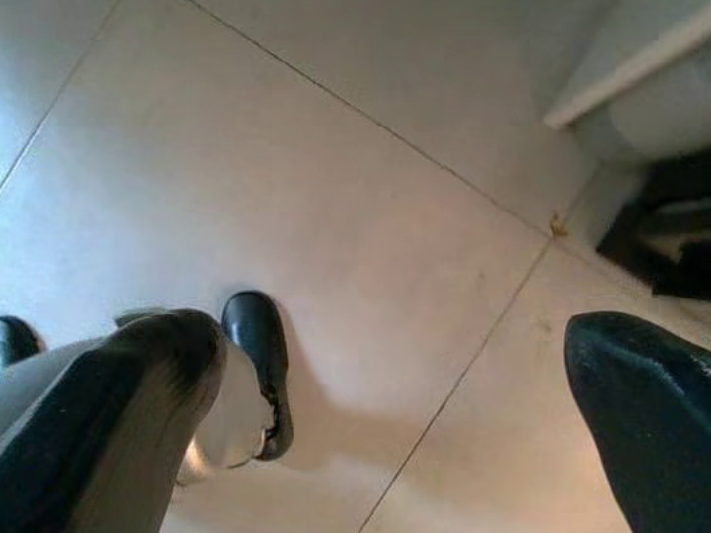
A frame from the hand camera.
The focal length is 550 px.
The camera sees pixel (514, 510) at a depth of 64.0 cm.
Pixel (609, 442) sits 8.7 cm from the camera.
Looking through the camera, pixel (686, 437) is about 6.8 cm away.
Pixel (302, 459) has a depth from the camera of 64.1 cm.
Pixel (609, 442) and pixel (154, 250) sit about 60.4 cm from each other.
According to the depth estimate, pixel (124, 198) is 62.3 cm from the camera.
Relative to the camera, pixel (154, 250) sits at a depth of 62.5 cm.
